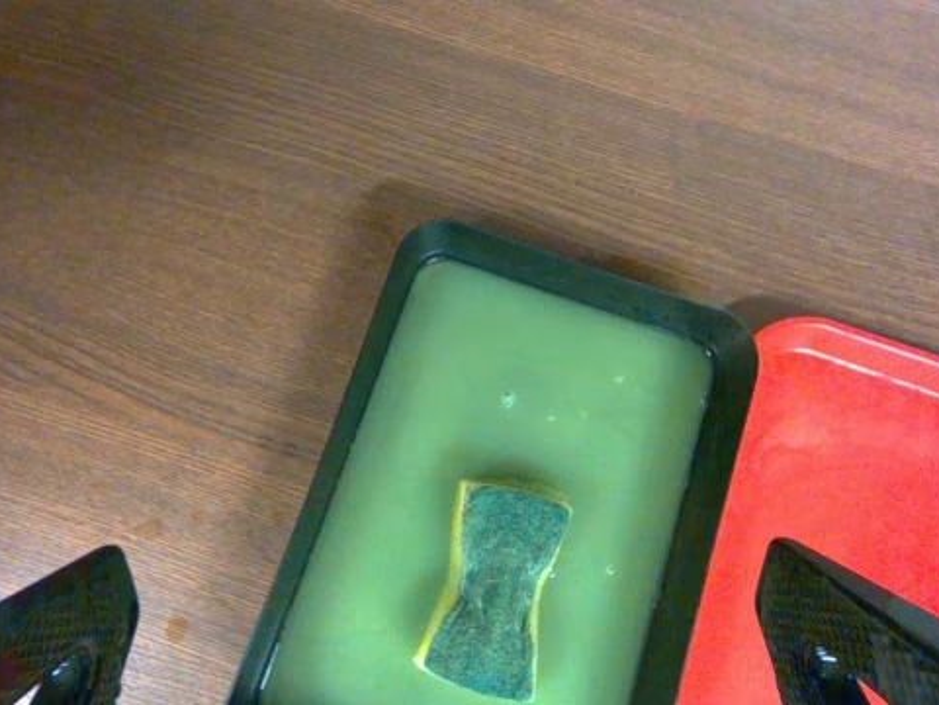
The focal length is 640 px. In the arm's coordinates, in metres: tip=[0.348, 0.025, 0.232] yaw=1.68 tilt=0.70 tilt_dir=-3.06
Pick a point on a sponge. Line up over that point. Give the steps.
Sponge: pixel (478, 649)
Spot straight below the gripper: (436, 532)
Offset right in the image ~ 0.021 m
Offset up in the image ~ -0.052 m
Image right, in the arm's axes = (cos(yaw), sin(yaw)) = (cos(1.68), sin(1.68)) = (-0.109, 0.994)
Image up, in the arm's axes = (-sin(yaw), cos(yaw)) = (-0.994, -0.109)
Move = offset right * image right + offset up * image up = 0.021 * (-0.109, 0.994) + (-0.052) * (-0.994, -0.109) = (0.049, 0.027) m
New position = tip + move = (0.348, 0.025) + (0.049, 0.027) = (0.397, 0.052) m
Length of the move = sqrt(0.049**2 + 0.027**2) = 0.056 m
Lined up before the move (within 0.02 m)? 0.056 >= 0.02, so no
